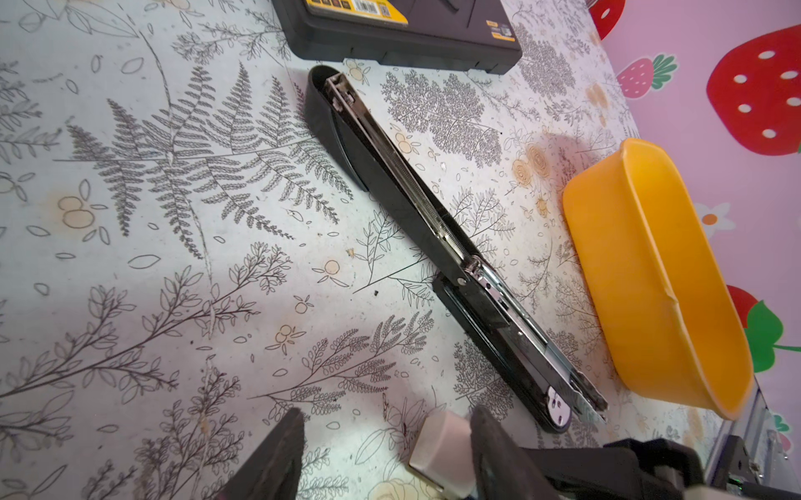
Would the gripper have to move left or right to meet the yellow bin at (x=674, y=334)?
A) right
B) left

A)

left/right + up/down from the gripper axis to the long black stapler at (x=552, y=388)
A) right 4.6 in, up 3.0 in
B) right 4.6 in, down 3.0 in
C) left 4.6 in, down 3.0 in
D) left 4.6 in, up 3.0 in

B)

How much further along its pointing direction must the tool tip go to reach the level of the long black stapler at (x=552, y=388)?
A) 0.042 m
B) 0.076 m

B)

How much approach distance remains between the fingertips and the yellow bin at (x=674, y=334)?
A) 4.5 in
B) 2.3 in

A)

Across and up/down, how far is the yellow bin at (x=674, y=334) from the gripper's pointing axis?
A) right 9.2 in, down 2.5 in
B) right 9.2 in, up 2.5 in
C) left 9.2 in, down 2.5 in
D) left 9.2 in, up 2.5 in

A)

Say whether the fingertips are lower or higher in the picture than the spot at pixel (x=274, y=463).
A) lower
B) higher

B)

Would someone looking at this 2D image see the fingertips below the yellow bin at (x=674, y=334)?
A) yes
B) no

A)

